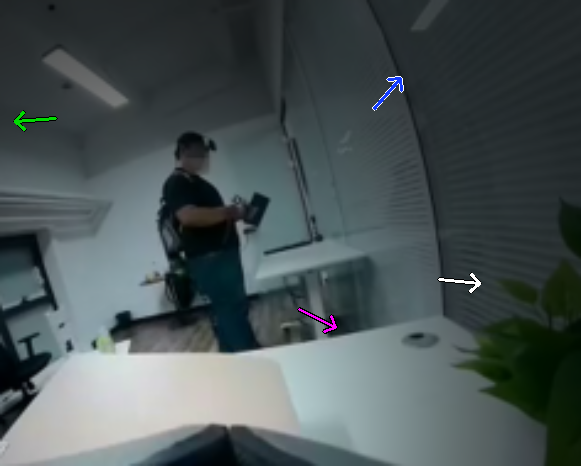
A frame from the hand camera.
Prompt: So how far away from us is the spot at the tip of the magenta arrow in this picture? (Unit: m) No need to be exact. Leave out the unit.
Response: 2.5

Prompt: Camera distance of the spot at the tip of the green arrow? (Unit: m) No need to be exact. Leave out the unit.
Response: 2.5

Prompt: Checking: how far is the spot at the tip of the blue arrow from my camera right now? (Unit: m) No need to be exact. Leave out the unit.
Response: 0.8

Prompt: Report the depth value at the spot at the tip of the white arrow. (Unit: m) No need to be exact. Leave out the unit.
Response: 0.6

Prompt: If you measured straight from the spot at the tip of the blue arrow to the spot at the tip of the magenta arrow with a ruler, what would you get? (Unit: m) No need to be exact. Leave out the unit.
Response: 2.1

